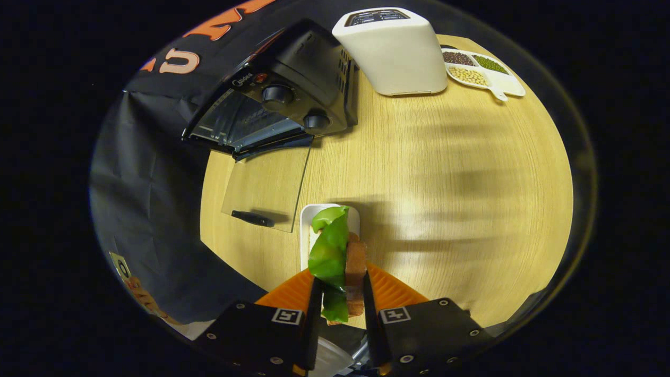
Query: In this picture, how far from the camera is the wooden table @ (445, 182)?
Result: 0.19 meters
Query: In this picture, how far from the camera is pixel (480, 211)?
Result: 0.16 meters
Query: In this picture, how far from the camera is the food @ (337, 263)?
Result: 0.11 meters
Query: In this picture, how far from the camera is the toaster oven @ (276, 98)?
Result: 0.16 meters
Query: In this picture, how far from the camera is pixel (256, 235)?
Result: 0.37 meters
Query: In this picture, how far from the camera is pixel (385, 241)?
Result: 0.22 meters
